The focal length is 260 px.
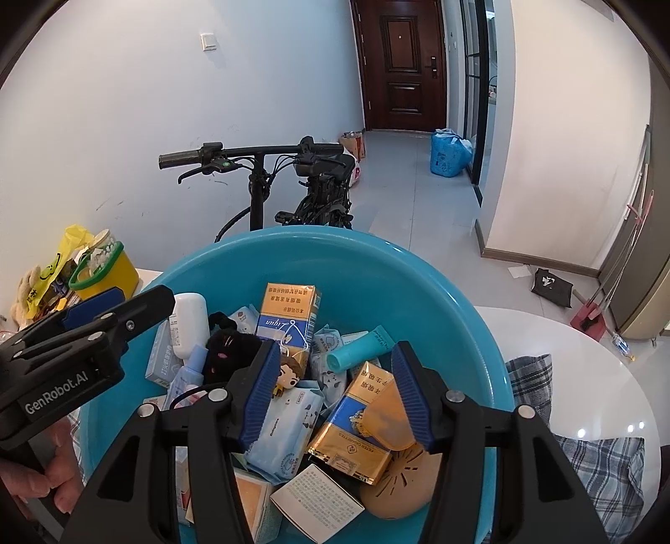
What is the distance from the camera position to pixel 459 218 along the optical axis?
63.87 inches

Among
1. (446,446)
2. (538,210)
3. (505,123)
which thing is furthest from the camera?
(538,210)

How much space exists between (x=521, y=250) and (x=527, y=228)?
0.531 ft

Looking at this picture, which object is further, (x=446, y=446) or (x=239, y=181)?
(x=239, y=181)

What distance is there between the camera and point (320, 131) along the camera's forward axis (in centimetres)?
192.1

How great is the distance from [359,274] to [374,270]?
0.016 meters

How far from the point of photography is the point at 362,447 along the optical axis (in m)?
0.150

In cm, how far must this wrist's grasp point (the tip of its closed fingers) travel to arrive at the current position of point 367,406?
6.1

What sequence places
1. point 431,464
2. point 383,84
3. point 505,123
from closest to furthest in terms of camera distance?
point 431,464
point 505,123
point 383,84

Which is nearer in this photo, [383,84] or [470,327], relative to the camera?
[470,327]

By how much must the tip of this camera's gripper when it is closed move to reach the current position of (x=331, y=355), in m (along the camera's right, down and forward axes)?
(-0.003, 0.022, 0.063)

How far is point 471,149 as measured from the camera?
187.4 centimetres

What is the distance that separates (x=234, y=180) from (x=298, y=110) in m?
0.867

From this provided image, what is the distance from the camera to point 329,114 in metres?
2.031

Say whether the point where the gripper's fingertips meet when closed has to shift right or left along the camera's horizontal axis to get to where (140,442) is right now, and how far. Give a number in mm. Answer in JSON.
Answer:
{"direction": "left", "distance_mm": 55}

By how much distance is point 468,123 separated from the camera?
2000mm

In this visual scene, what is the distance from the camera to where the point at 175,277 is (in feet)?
0.769

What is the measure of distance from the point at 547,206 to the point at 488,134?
3.308 feet

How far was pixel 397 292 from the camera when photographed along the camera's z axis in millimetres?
209

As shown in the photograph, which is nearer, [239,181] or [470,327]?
[470,327]

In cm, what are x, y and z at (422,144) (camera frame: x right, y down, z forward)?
(110.7, -168.4, 276.5)

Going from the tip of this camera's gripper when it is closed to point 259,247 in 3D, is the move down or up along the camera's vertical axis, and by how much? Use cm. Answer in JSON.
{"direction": "up", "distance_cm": 7.0}

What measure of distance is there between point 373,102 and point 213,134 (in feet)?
10.051

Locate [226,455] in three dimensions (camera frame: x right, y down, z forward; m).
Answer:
(-0.029, 0.048, 0.053)

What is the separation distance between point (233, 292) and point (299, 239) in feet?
0.313

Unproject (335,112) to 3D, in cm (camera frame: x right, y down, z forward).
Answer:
(1.7, -163.9, 215.3)

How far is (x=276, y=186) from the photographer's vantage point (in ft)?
4.788
